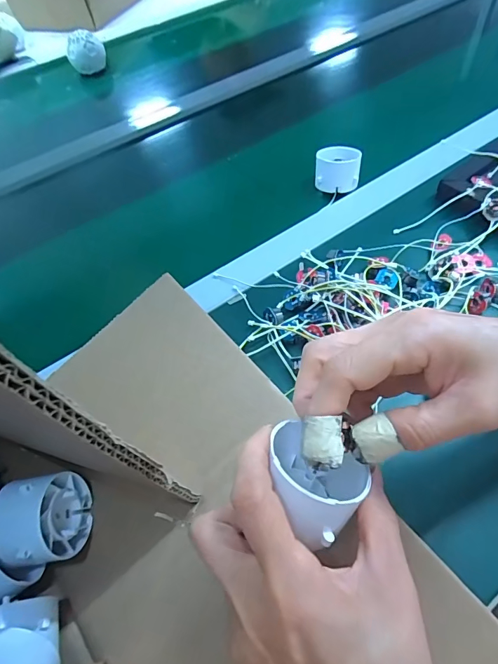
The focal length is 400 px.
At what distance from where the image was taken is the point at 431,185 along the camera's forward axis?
1.501 feet

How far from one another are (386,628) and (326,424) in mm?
77

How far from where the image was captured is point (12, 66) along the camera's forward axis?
737mm

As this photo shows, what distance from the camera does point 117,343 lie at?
31.2cm

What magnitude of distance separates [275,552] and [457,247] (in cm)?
33.8

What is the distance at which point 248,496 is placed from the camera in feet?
0.517

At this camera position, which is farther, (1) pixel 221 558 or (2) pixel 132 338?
(2) pixel 132 338

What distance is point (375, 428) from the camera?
172mm

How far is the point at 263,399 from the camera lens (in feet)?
0.860

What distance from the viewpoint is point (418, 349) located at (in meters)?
0.162

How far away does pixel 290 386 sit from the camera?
33.7cm

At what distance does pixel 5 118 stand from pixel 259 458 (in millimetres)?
884

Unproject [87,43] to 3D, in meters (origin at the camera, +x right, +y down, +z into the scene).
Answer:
(-0.278, -0.494, 0.703)

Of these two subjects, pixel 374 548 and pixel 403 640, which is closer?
pixel 403 640

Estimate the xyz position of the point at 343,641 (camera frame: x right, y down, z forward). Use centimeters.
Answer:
(3.4, 11.1, 14.3)

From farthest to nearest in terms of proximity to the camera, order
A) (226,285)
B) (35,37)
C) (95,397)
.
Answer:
1. (35,37)
2. (226,285)
3. (95,397)

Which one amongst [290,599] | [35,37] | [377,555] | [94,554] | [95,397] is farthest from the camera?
[35,37]

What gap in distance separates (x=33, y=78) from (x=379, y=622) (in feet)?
3.073

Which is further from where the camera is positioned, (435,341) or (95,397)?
(95,397)

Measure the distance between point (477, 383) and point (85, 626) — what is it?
0.258 meters

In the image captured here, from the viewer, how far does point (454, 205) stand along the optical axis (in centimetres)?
42.1

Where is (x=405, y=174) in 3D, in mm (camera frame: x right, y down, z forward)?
(190, -191, 492)
